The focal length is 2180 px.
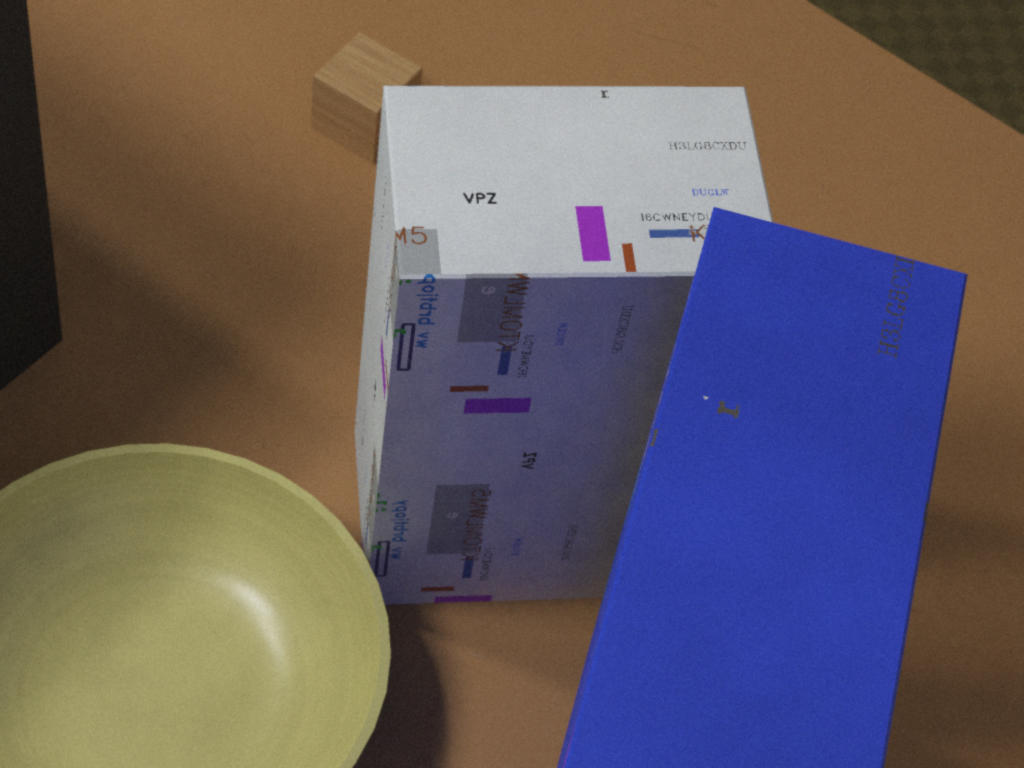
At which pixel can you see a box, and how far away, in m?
(528, 322), 0.563 m

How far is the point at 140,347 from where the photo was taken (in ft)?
2.378

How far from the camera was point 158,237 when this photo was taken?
75.2 cm

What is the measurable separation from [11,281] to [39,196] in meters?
0.032

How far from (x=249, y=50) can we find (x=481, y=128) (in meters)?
0.256

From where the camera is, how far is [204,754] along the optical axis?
2.098 feet

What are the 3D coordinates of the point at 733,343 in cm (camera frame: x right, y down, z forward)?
(4.9, -0.9, 48.4)

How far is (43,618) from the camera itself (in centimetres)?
65.7

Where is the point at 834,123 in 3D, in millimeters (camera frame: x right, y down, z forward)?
(121, -97, 816)

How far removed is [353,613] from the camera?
0.650 metres

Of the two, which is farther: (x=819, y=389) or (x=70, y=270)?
(x=70, y=270)

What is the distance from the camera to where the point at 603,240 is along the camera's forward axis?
1.823 ft

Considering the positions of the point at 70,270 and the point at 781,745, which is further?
the point at 70,270

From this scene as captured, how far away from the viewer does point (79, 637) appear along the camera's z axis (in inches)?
25.86

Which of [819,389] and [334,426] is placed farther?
[334,426]

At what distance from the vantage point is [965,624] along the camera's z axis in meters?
0.697

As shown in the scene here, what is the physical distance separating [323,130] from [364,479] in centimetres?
16.5

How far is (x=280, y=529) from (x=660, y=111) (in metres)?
0.181
